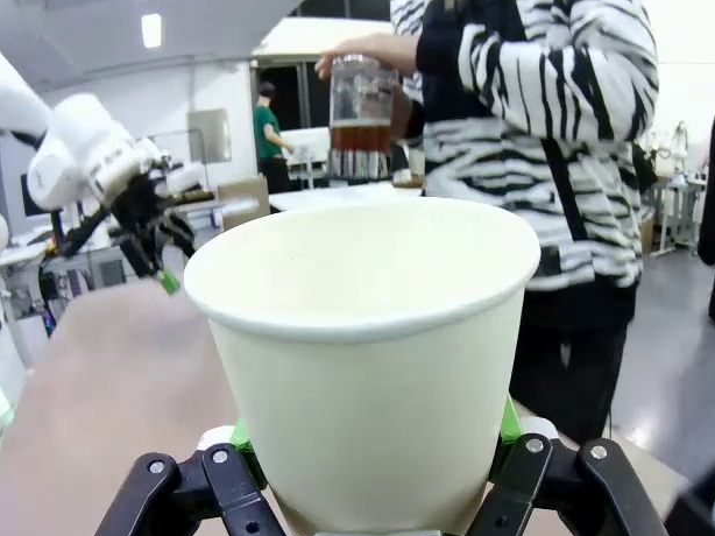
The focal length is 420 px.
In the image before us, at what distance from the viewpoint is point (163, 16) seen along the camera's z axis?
138.55 inches

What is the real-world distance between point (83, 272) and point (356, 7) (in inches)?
210.56

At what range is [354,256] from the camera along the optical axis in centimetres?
13.9

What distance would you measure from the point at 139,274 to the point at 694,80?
5.71m

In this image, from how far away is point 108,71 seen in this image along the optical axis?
5.00 meters

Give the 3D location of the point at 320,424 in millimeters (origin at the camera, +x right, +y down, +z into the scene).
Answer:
(-7, 28, 73)

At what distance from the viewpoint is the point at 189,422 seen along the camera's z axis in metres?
0.43

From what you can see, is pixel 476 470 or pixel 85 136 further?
pixel 85 136

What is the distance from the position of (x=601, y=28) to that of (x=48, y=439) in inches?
31.07

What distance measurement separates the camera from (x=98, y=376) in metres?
0.52

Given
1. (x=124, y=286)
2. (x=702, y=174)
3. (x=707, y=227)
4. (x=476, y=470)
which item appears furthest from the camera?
(x=702, y=174)

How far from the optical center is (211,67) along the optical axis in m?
5.70

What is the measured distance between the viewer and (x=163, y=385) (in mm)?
502

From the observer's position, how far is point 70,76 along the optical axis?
15.234 feet

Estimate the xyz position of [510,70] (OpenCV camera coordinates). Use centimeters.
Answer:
(16.6, -21.5, 40.8)

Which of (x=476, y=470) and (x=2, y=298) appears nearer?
(x=476, y=470)

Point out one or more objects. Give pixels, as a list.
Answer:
- pitcher (355, 120)
- cup (370, 352)

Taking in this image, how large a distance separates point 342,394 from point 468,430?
0.03 metres
